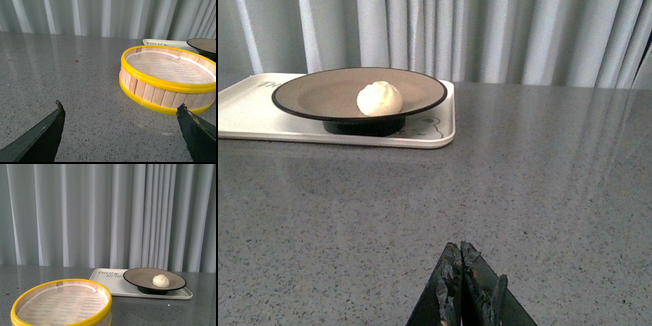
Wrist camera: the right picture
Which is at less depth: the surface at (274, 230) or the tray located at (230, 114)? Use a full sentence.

Comparing the surface at (274, 230) with the tray located at (230, 114), the nearer to the camera is the surface at (274, 230).

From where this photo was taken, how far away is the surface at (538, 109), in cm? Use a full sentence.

The surface at (538, 109) appears at a camera distance of 56.1 centimetres.

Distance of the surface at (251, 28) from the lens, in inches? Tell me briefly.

The surface at (251, 28) is at a depth of 25.1 inches.

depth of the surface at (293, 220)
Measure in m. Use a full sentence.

Measured from the camera, the surface at (293, 220) is 0.283 metres away.

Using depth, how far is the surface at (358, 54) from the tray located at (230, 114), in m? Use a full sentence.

Going straight from the surface at (358, 54) to the tray located at (230, 114) covers 0.289 metres.

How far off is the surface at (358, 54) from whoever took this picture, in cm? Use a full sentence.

The camera sees the surface at (358, 54) at a depth of 68.9 centimetres.

